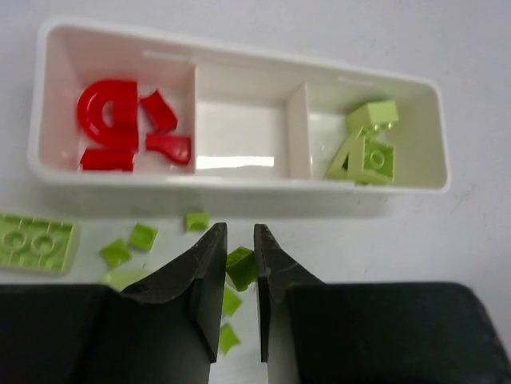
Query: Compared to the green lego at (x=36, y=244), is the white tray at (x=261, y=114) more to the left or to the right in this photo?
Result: right
Query: The green lego at (x=36, y=244) stays where it is. Does the white tray at (x=261, y=114) need to move up or down in the image to get there?
Result: down
